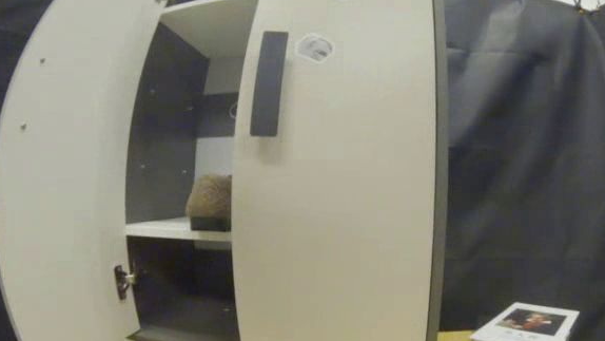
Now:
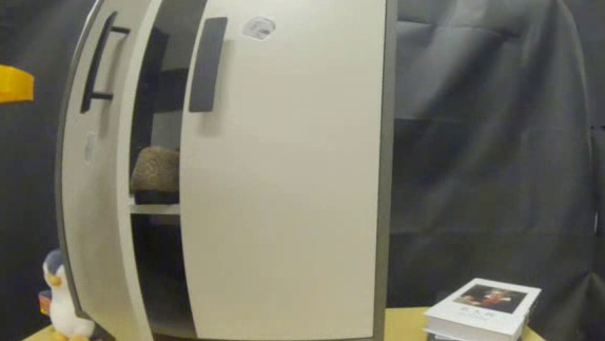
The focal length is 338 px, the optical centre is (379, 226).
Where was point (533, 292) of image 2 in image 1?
[572, 315]
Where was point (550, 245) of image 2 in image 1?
[586, 268]
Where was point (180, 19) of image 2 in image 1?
[223, 42]
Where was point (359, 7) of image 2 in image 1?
[409, 35]
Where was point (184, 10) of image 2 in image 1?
[227, 33]
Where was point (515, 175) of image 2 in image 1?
[552, 199]
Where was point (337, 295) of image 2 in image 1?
[389, 319]
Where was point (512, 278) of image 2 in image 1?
[551, 301]
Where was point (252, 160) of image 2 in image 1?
[310, 186]
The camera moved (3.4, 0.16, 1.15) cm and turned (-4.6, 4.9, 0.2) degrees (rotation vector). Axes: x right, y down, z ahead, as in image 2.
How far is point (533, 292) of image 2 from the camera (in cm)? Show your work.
In image 1: (572, 315)
Lens distortion: too large to triangulate
Depth by eye: about 70.0 cm
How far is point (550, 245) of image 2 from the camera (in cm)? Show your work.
In image 1: (586, 268)
Lens distortion: too large to triangulate
Depth by eye: about 100.6 cm
